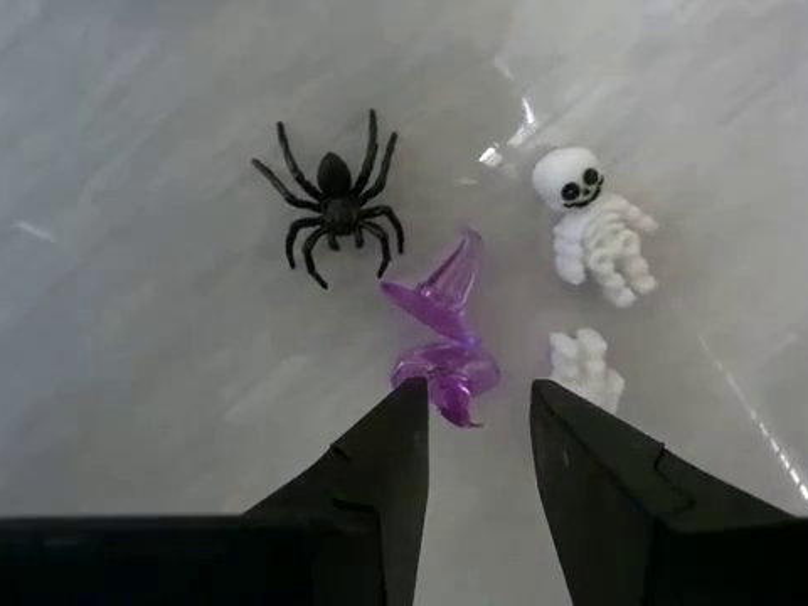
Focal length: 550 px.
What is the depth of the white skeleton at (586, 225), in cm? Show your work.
Real span ≈ 3.6 cm
Edge pixels: (533, 167), (647, 293)
Apparent span = √((647 - 533)² + (293 - 167)²) = 170 px
Distance = focal length · real span / apparent span = 550 · 3.6 / 170 = 11.6 cm
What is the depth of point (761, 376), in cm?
13.7
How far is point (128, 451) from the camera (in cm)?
12.1
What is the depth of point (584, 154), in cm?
10.3
